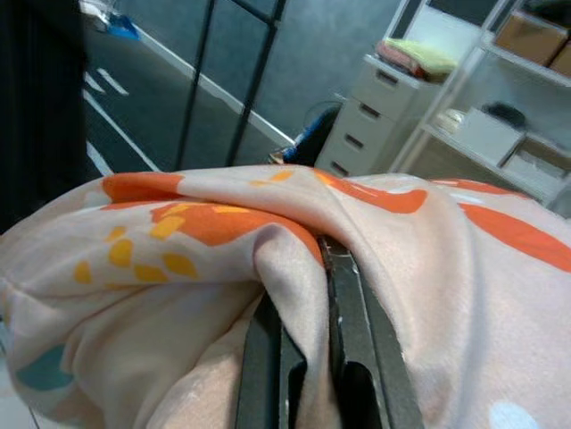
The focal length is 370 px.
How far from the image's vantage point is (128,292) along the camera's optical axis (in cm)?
11.2

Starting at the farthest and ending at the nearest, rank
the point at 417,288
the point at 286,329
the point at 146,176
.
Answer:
the point at 146,176 → the point at 417,288 → the point at 286,329

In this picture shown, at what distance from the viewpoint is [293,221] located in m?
0.096

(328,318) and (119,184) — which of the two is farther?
(119,184)

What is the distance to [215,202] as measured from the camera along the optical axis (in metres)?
0.108

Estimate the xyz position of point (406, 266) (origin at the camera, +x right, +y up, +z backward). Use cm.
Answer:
(3.4, -1.5, -10.4)

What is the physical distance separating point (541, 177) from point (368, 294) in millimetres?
1384

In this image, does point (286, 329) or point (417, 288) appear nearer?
point (286, 329)

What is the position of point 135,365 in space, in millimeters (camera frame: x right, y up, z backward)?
(-47, -47, -111)

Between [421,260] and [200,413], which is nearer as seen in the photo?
[200,413]

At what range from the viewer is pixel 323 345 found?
7.0 centimetres

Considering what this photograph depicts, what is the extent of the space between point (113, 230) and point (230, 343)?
54 millimetres

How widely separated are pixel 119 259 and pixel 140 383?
0.128ft

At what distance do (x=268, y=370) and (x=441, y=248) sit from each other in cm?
7.2

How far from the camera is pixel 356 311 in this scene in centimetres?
7.2

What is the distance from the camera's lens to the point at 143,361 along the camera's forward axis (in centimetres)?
11.0

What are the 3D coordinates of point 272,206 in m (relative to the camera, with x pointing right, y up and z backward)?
(-0.004, 0.002, -0.099)

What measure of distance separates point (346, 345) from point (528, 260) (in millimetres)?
94

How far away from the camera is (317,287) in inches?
2.97

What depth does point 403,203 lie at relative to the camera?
0.148 meters

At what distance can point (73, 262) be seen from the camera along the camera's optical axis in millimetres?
116

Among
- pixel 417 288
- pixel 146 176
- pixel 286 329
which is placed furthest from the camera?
pixel 146 176
